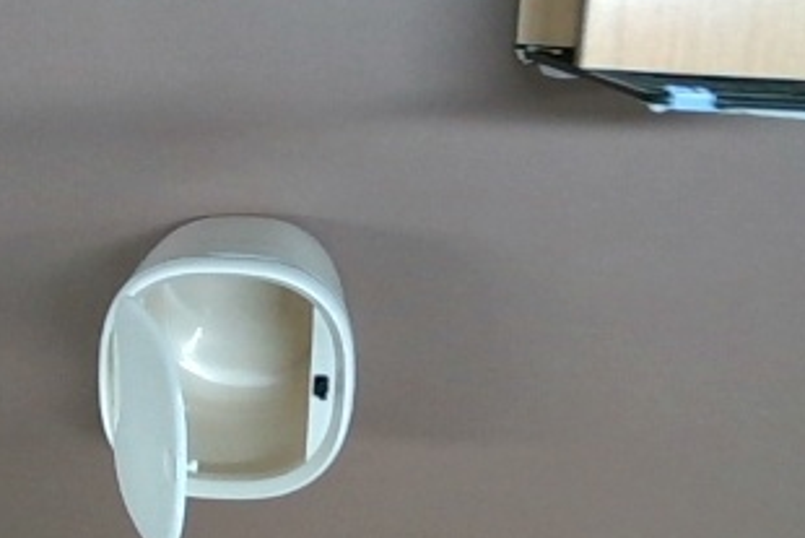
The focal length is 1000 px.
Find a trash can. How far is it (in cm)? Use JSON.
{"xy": [227, 359], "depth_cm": 64.2}
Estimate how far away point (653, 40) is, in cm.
46.4
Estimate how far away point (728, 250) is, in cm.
65.6
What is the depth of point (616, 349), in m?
0.669
